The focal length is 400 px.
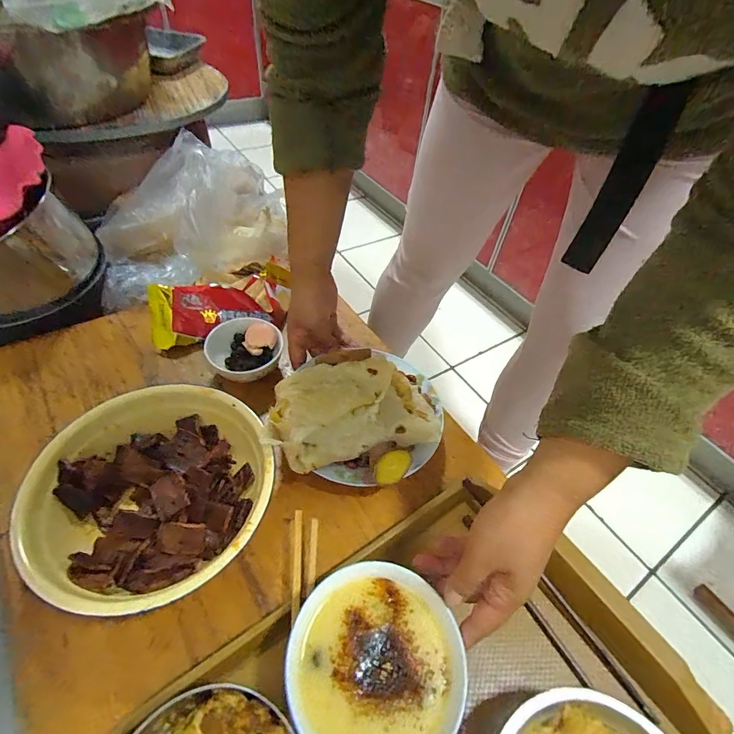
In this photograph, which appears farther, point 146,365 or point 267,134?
point 267,134

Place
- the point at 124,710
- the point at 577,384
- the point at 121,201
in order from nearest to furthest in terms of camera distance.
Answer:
the point at 577,384 → the point at 124,710 → the point at 121,201

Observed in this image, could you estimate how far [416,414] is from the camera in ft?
1.524

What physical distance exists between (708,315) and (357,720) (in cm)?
36.0

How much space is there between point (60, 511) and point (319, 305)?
0.338 m

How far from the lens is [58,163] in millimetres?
706

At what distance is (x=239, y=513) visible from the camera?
0.395 meters

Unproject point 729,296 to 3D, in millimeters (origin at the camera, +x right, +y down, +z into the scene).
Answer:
(209, -41, 232)

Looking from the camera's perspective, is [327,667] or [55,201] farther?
[55,201]

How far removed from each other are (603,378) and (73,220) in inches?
28.82

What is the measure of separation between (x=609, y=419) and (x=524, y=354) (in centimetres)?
39.9

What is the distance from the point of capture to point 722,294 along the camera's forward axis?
0.234 m

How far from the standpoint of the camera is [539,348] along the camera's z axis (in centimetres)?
61.1

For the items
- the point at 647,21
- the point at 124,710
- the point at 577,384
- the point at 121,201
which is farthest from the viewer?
the point at 121,201

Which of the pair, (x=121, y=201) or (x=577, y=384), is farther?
(x=121, y=201)

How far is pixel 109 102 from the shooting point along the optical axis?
0.775 metres

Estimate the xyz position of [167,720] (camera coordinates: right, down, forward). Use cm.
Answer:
(-14.2, 25.2, 28.7)

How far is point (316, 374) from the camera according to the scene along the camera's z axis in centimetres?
46.1

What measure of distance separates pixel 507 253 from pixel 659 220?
2.348 feet

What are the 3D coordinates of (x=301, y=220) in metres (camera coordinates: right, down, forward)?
(-0.077, -0.171, 0.472)

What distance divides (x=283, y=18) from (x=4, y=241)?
433mm

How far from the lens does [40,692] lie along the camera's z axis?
1.057ft

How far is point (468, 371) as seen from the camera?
131.6 centimetres
